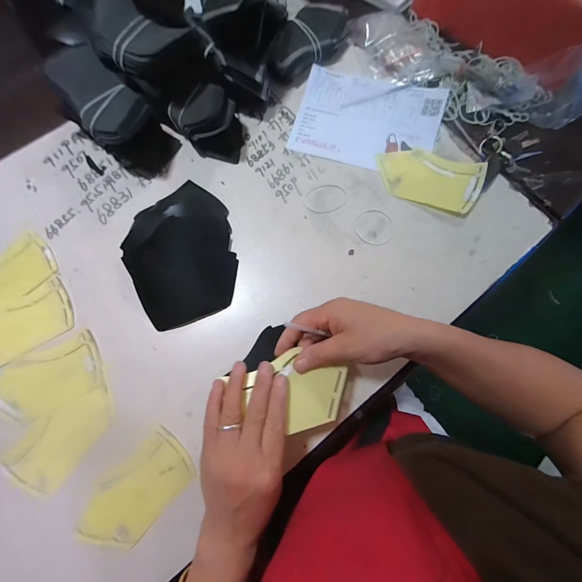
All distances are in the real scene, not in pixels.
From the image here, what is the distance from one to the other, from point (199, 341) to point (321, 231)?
0.712 feet

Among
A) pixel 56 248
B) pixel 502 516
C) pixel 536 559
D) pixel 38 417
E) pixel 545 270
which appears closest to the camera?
pixel 536 559

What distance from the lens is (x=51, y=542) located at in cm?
30.4

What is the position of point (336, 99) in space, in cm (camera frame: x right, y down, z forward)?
(7.0, -29.5, 43.2)

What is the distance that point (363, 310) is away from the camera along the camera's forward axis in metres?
0.272

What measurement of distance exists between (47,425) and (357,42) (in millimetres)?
699

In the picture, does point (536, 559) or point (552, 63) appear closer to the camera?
point (536, 559)

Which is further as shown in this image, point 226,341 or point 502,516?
point 226,341

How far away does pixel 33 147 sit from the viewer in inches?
16.29

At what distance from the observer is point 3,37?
46.7cm

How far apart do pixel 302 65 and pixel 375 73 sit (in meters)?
0.116

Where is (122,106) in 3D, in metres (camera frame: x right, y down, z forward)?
(-0.223, -0.244, 0.370)

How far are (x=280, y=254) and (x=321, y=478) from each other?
10.39 inches

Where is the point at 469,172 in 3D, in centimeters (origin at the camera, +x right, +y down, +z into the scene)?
(24.7, -16.4, 38.9)

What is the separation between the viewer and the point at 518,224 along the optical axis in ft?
1.259

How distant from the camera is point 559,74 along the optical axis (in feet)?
1.311

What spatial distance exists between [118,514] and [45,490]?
8.7cm

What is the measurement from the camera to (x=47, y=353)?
347 millimetres

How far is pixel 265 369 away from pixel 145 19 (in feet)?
1.491

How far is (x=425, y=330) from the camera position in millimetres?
265

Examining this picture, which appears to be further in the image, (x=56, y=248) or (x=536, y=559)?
(x=56, y=248)

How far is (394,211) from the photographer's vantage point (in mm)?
391

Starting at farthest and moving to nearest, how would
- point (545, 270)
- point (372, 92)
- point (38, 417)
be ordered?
1. point (545, 270)
2. point (372, 92)
3. point (38, 417)
